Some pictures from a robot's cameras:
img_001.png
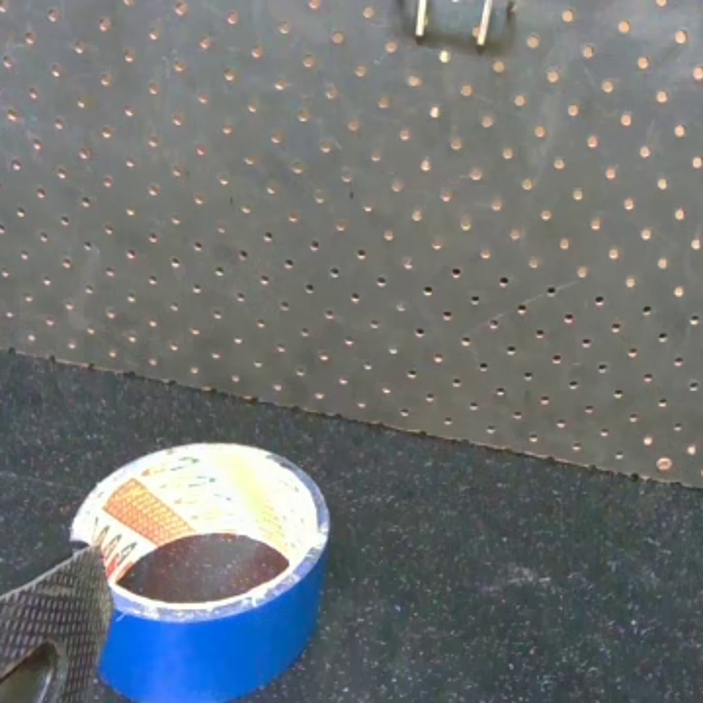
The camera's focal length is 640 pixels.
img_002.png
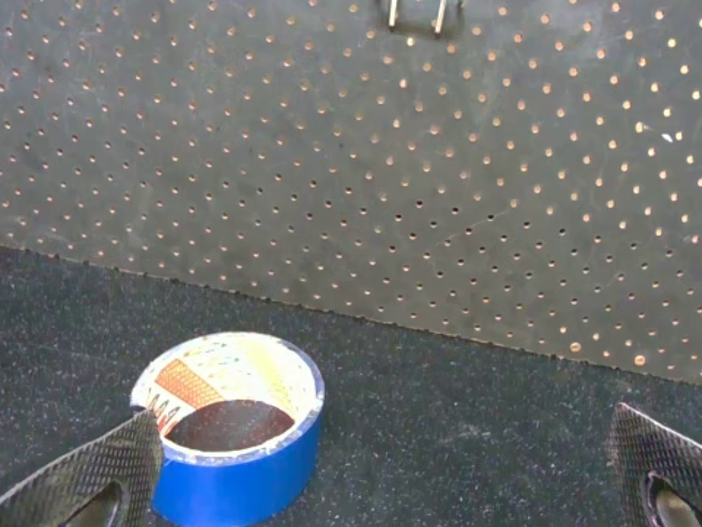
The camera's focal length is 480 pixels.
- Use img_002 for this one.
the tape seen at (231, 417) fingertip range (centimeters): 21.4
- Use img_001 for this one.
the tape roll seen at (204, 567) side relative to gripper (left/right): left
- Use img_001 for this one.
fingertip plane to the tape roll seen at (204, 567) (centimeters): 12.8
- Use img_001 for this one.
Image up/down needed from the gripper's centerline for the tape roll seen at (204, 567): down
